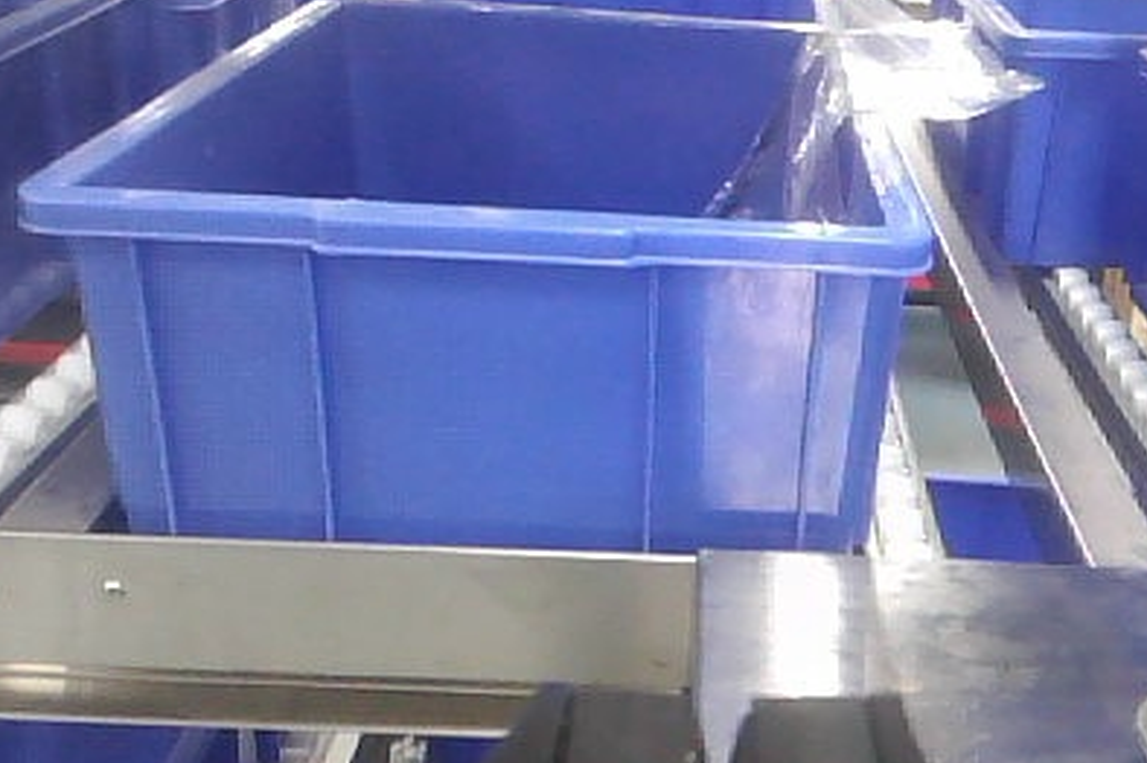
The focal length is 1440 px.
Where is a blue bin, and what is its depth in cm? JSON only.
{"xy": [411, 283], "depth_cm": 56.0}
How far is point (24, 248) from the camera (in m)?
0.830
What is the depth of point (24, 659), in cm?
64.1
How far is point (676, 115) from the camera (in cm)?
97.7
